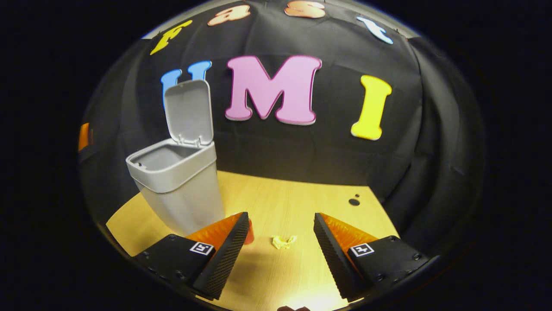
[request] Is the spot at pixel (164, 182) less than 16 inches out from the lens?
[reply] Yes.
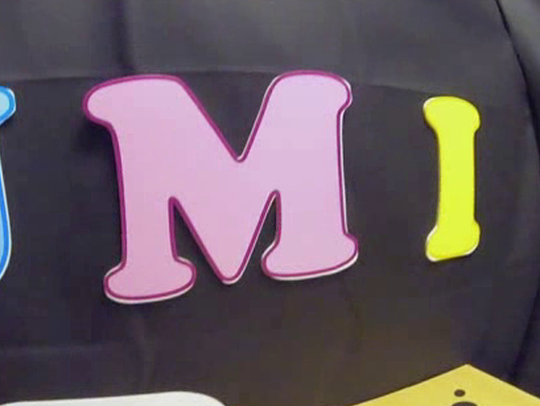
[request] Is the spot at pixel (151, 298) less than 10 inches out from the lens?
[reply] No.
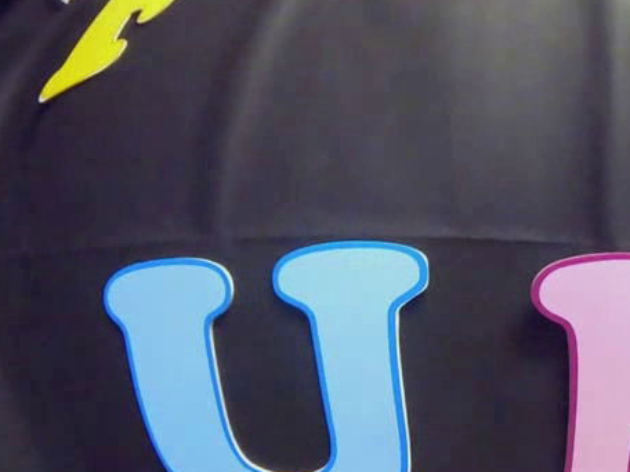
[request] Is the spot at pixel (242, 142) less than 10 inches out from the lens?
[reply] No.
